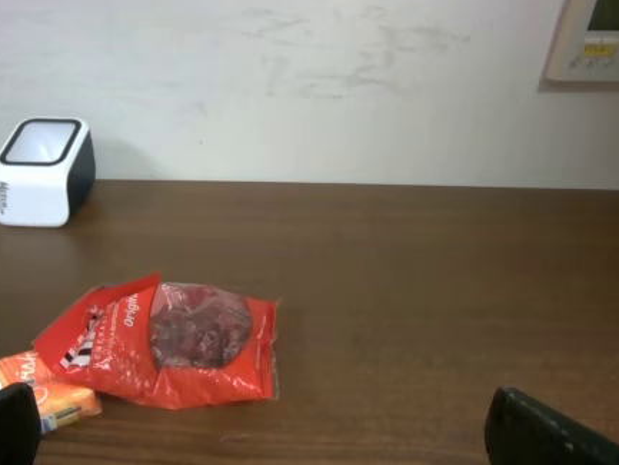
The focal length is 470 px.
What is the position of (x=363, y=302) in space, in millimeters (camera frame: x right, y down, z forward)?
(46, 61, 409)

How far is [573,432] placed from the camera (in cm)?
7.6

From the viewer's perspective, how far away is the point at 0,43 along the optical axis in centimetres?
51.8

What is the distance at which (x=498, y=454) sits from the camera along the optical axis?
0.09 meters

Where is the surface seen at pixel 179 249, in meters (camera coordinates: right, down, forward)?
(-0.133, 0.017, 0.464)

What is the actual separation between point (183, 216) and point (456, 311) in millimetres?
308

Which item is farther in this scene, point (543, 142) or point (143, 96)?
point (543, 142)

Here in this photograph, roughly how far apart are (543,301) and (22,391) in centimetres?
43.5

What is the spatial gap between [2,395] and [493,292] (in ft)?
1.39

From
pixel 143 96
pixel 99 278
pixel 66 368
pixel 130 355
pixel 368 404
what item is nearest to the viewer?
pixel 66 368

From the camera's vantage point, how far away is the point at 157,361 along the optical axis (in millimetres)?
290

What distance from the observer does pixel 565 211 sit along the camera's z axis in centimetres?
60.6

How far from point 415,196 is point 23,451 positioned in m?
0.57

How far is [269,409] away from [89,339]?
0.404 feet

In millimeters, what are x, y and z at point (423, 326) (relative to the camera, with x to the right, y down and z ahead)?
(91, 76, 386)

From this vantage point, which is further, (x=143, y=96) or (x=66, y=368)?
(x=143, y=96)

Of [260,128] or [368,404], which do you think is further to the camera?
[260,128]

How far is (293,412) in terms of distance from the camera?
298mm

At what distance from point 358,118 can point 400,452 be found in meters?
0.42

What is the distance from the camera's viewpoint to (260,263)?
1.477 feet

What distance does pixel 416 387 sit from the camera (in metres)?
0.33

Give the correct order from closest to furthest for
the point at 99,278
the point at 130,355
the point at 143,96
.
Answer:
the point at 130,355
the point at 99,278
the point at 143,96

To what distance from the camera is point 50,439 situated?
262 millimetres
